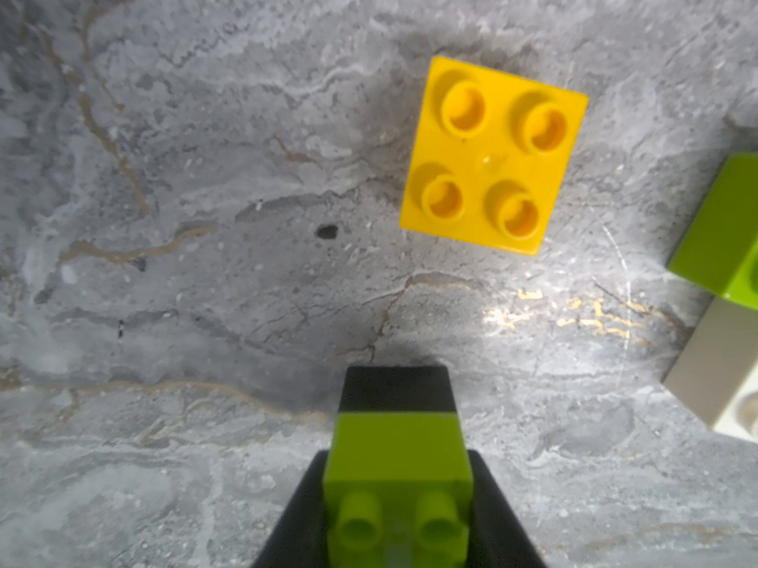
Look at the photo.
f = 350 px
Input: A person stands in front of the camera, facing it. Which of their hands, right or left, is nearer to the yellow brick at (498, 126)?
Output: left
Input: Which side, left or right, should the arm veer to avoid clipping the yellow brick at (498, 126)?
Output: left
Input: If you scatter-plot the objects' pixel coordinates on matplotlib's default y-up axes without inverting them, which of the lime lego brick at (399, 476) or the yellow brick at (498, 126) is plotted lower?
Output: the yellow brick
